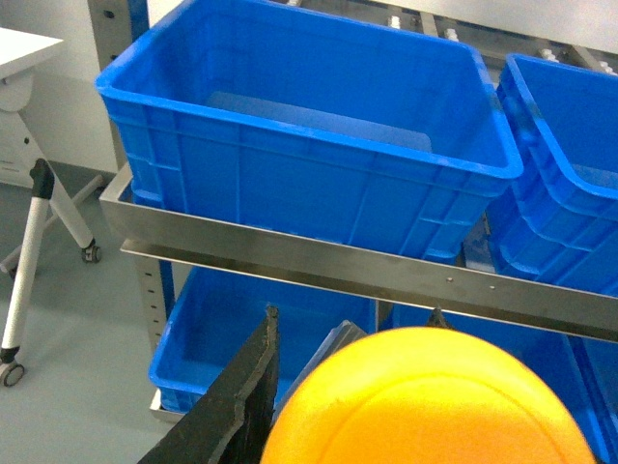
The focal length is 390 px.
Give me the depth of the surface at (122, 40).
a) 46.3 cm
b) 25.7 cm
a) 46.3 cm
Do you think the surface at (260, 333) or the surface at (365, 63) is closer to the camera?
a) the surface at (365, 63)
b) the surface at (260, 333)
b) the surface at (260, 333)
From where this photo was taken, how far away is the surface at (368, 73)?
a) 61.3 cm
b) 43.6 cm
a) 61.3 cm
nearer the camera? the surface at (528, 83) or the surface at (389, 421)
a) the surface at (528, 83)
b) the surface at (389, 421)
b) the surface at (389, 421)
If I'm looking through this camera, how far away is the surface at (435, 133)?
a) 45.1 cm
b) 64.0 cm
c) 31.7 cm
b) 64.0 cm
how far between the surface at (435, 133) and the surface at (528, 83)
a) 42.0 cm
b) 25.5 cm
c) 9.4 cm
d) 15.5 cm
d) 15.5 cm
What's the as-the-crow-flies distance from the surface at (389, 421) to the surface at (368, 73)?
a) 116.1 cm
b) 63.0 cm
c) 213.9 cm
b) 63.0 cm
